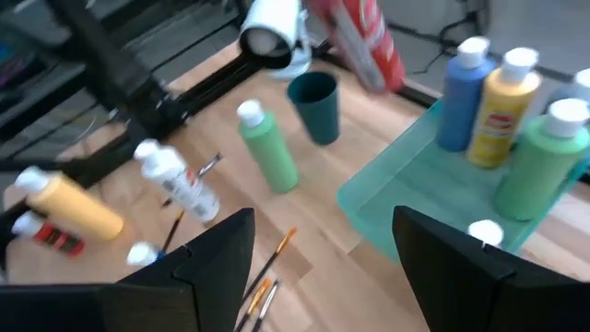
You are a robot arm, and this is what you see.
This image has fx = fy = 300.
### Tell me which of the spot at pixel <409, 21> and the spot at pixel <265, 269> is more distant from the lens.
the spot at pixel <409, 21>

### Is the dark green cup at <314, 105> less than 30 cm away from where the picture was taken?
no

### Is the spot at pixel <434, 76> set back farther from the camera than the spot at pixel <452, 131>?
yes

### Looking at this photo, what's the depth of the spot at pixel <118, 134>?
69.0 cm

